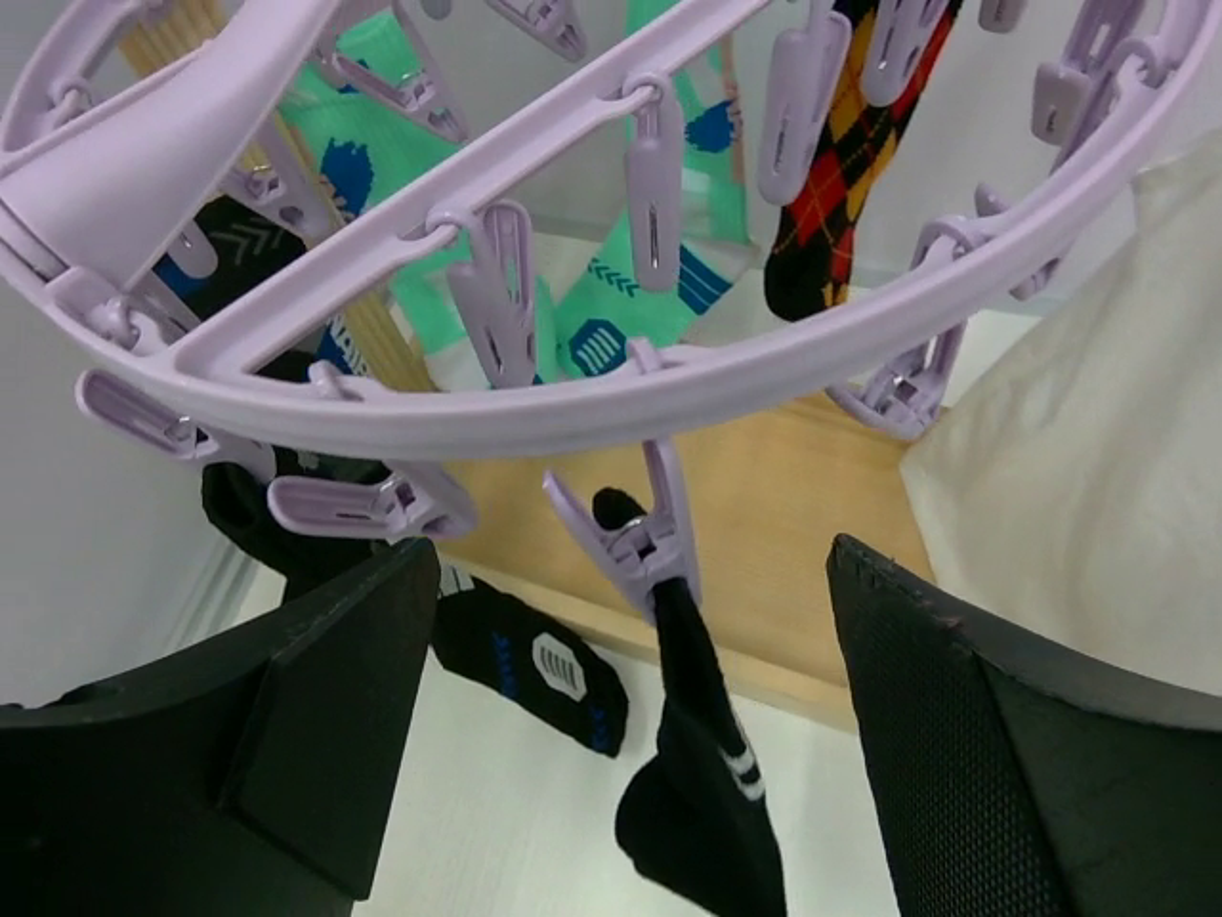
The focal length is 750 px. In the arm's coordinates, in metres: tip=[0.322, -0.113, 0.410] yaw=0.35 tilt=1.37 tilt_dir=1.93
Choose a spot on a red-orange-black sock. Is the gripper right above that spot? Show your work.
Red-orange-black sock: at (841, 172)
Going straight down, the gripper lands at: (661, 772)
Gap right in the image: about 0.101 m
Gap up in the image: about 0.250 m
Image right, in the arm's axes = (cos(yaw), sin(yaw)) = (cos(0.35), sin(0.35)) = (0.939, 0.343)
Image up, in the arm's axes = (-sin(yaw), cos(yaw)) = (-0.343, 0.939)
Move = gap right * image right + gap up * image up = 0.101 * (0.939, 0.343) + 0.250 * (-0.343, 0.939) = (0.009, 0.269) m
Target = tip + move = (0.322, -0.113) + (0.009, 0.269) = (0.331, 0.156) m
Distance to move = sqrt(0.009^2 + 0.269^2) = 0.269 m
Lined up (within 0.02 m)? 0.269 >= 0.02, so no
